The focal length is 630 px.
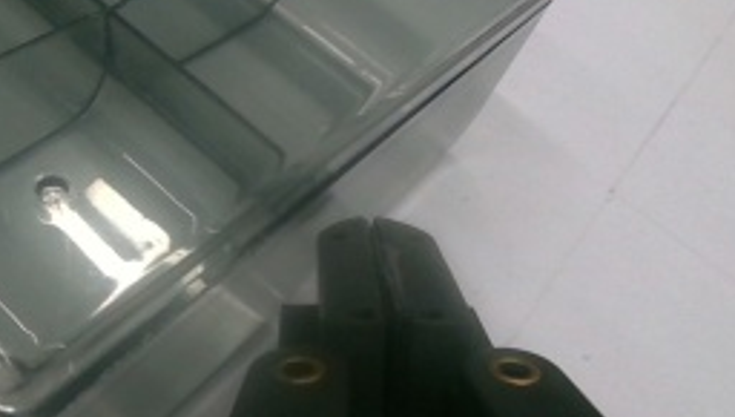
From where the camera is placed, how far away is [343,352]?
7.5 centimetres

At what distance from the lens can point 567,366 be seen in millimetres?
134

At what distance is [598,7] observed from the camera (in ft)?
0.734

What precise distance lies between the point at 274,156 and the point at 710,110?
0.477ft

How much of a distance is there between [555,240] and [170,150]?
0.304ft

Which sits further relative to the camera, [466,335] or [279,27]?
[279,27]

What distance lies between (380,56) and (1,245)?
9.9cm

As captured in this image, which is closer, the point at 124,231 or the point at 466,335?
the point at 466,335

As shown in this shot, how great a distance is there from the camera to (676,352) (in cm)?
14.6

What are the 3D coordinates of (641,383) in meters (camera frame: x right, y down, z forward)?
(0.059, 0.038, 0.138)

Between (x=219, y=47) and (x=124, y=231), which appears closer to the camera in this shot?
(x=124, y=231)

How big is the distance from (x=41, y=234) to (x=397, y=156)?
2.72 inches

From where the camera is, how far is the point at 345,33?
16.5 centimetres

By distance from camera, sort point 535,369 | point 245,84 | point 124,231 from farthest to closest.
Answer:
point 245,84
point 124,231
point 535,369

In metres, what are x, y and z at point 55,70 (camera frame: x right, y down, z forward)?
(-0.070, -0.031, 0.136)

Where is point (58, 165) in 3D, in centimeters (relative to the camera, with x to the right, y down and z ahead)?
(-6.4, -0.9, 12.5)

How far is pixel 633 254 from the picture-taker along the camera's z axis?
160 mm

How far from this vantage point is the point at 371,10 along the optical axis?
0.158 metres

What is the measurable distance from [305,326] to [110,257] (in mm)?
55

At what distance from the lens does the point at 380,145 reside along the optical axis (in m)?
0.094

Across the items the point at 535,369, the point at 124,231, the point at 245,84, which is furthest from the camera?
the point at 245,84

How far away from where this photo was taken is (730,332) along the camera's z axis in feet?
0.506

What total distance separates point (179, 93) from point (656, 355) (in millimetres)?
123
